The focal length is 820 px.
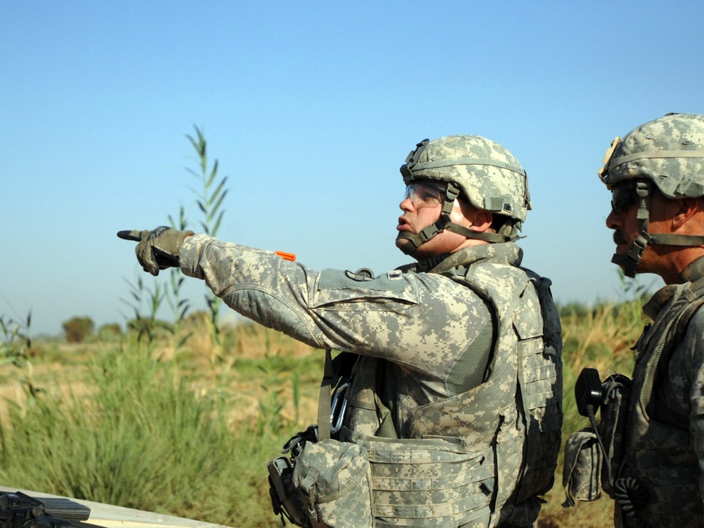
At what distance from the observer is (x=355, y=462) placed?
3305mm

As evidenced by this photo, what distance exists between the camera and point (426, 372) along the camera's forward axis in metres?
3.26

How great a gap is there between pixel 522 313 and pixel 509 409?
0.40 m

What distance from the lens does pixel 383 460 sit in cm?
334

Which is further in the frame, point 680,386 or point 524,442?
point 524,442

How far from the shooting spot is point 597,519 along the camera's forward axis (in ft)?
18.4

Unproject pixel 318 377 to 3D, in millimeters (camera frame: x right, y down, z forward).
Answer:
(-497, 1690, 12239)

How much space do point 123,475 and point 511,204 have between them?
137 inches

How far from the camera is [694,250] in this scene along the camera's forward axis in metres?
2.86

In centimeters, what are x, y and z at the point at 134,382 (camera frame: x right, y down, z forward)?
(-165, 89, 623)

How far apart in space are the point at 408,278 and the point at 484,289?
1.04 ft

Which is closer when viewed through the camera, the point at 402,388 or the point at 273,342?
the point at 402,388

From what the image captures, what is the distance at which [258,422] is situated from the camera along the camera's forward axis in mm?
6857

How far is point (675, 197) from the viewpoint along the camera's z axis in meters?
2.83

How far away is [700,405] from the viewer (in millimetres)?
2450

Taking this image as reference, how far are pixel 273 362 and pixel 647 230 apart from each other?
4759mm

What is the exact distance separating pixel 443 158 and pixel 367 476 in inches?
56.9

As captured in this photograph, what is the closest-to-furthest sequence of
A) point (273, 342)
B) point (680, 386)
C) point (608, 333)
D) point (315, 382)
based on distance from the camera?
point (680, 386)
point (608, 333)
point (315, 382)
point (273, 342)

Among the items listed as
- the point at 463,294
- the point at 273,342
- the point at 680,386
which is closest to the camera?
the point at 680,386

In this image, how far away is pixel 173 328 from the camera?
657cm

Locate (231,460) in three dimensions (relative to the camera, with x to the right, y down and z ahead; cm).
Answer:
(-90, 146, 614)

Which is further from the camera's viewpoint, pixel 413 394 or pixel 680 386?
pixel 413 394

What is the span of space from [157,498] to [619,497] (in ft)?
12.6
